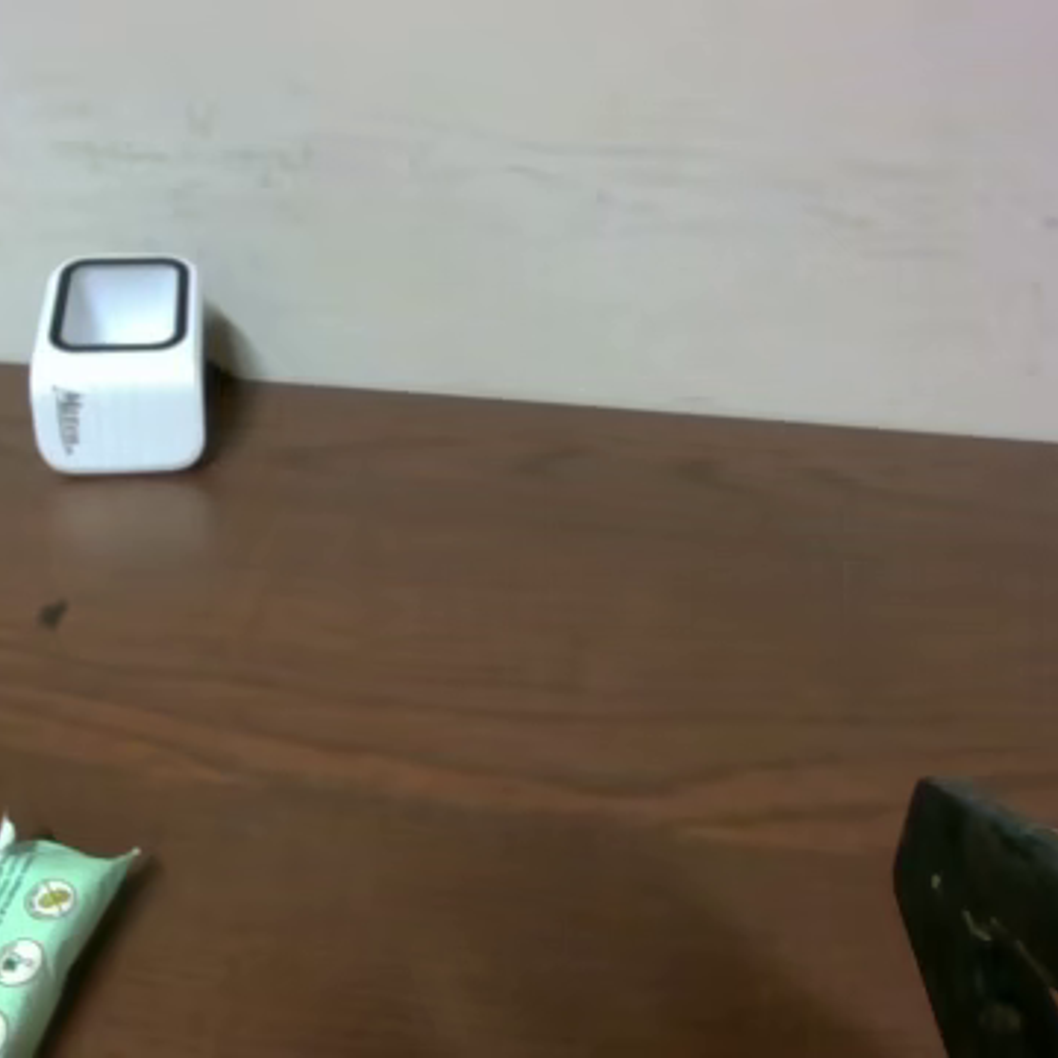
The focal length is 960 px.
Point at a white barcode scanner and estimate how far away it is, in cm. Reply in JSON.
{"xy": [119, 362], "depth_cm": 48.7}
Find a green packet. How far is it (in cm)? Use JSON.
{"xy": [27, 891], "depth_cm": 25.5}
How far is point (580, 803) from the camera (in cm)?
32.3
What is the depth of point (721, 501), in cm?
51.1
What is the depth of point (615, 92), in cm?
52.2
